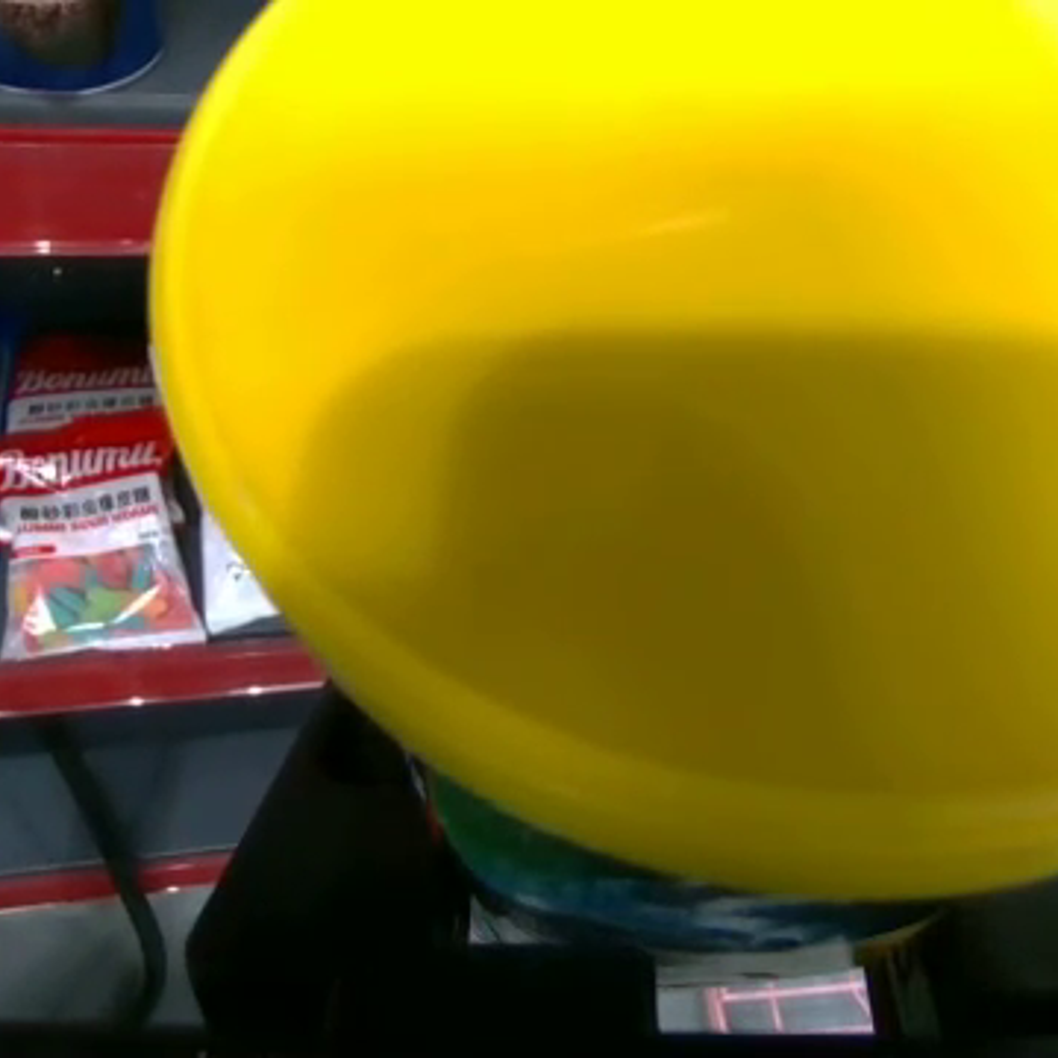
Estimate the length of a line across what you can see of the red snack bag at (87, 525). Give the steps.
Actual size ≈ 16.3 cm
Endpoints: (75, 424), (103, 649)
Size in pixels = √((103 − 75)² + (649 − 424)²) = 227 px
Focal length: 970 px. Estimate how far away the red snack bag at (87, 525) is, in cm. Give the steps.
Distance from the camera = focal length × actual size / size in pixels = 970 × 16.3 / 227 = 69.7 cm
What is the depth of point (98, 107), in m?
0.321
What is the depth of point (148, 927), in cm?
95.1
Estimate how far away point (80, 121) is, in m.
0.321
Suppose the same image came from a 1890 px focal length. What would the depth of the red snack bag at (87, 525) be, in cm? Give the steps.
Distance from the camera = focal length × actual size / size in pixels = 1890 × 16.3 / 227 = 135.7 cm
